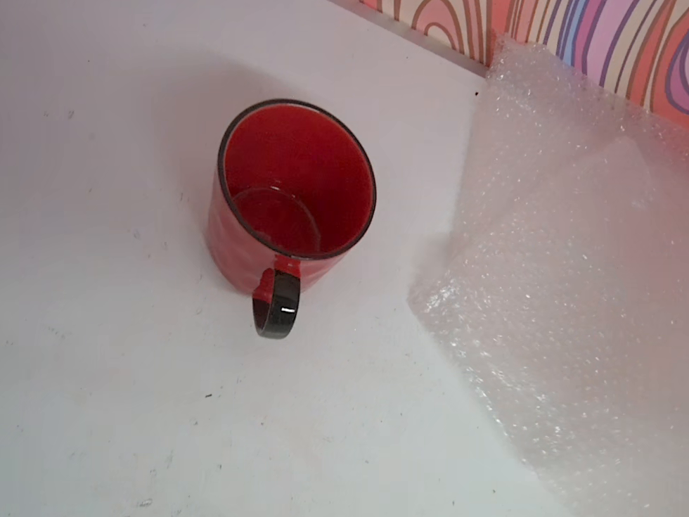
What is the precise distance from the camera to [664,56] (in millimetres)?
483

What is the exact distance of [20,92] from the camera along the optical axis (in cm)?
30.1

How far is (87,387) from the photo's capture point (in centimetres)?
25.6

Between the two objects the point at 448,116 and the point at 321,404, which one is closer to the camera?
the point at 321,404

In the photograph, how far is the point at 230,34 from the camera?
376 mm

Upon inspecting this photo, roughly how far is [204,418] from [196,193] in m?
0.140

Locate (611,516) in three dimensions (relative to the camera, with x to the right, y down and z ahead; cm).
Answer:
(21.0, 19.1, 35.7)

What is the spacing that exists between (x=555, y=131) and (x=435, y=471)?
1.053 feet

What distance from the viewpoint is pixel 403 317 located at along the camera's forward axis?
0.348m

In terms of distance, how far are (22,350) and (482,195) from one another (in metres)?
0.351

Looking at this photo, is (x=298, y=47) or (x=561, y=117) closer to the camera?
(x=298, y=47)

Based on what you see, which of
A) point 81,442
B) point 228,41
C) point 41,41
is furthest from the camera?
point 228,41

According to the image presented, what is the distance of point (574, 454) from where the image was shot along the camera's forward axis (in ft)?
1.195

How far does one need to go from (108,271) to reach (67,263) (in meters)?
0.022

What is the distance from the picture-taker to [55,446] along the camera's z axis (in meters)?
0.241

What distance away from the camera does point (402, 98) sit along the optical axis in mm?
422

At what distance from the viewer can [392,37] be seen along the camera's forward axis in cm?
44.2

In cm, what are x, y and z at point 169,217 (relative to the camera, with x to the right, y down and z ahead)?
(-11.4, -2.4, 30.8)

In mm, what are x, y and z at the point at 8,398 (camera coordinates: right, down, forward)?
(-179, 70, 241)

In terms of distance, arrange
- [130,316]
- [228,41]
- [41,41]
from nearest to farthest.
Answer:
1. [130,316]
2. [41,41]
3. [228,41]

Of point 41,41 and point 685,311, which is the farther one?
point 685,311

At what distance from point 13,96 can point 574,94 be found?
47.5 cm

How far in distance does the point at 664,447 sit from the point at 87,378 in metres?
0.455
